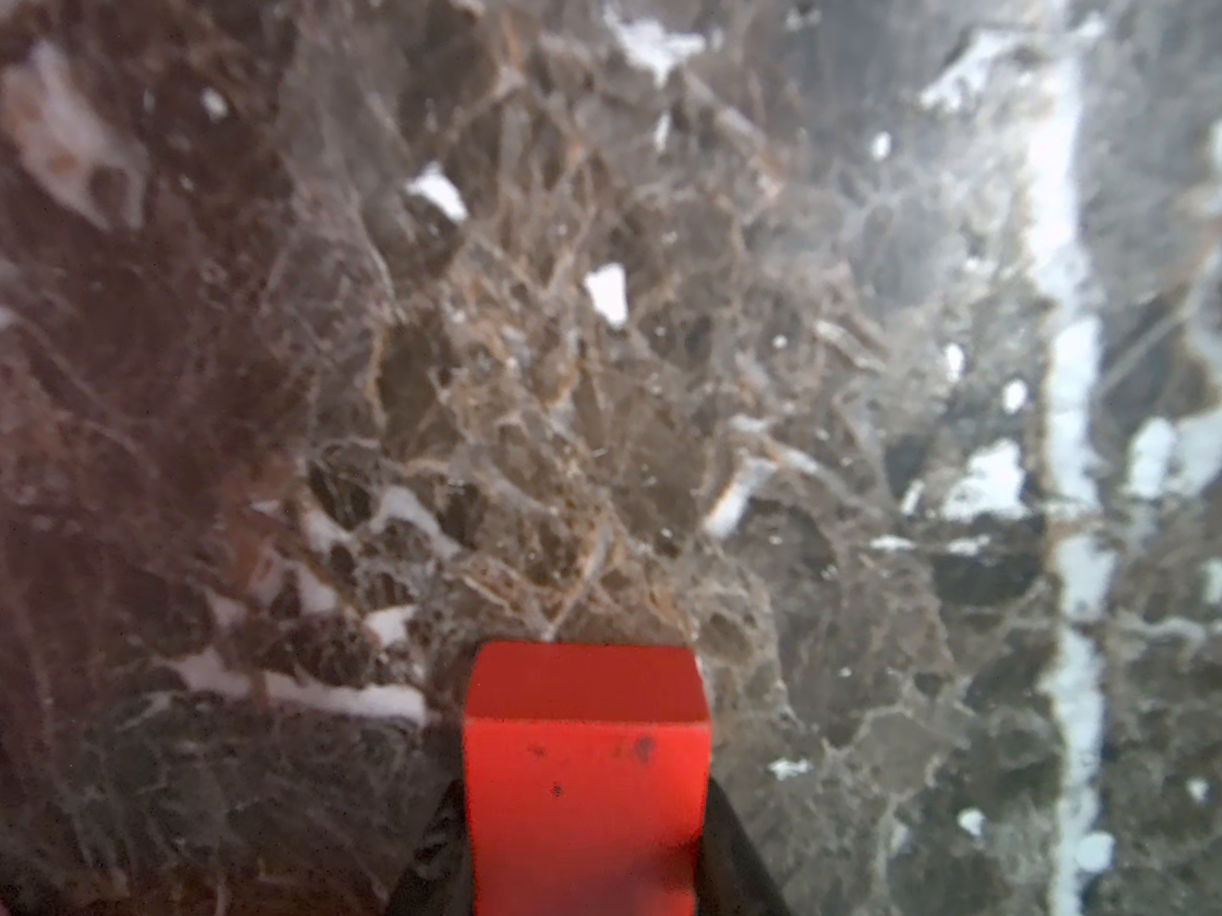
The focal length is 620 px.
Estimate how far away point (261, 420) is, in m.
0.077
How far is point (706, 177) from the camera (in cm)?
6.4
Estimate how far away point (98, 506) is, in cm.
8.2
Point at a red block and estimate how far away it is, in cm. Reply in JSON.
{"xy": [585, 720], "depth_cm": 7.6}
